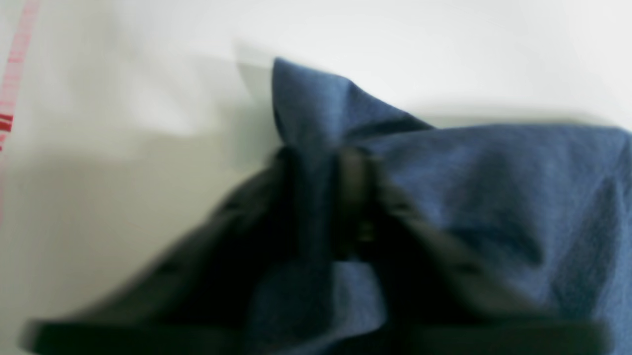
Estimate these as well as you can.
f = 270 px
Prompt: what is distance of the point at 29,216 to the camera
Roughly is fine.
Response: about 0.10 m

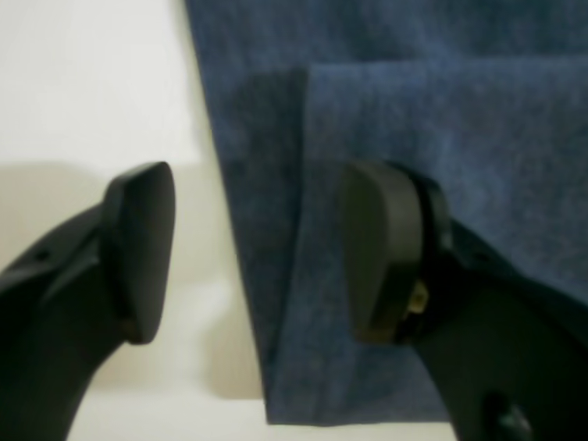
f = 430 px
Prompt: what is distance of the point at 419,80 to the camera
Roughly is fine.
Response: about 0.13 m

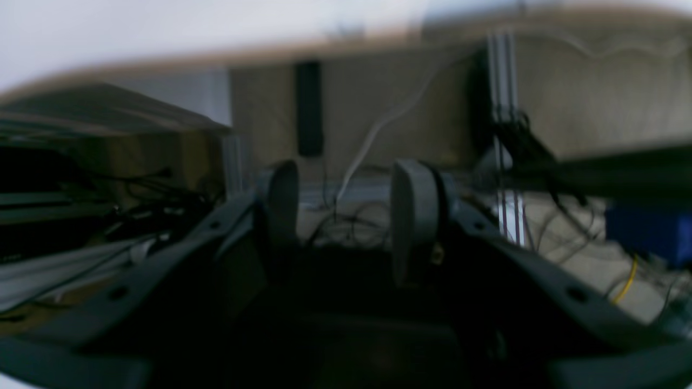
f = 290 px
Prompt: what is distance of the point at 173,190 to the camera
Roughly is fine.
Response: about 1.04 m

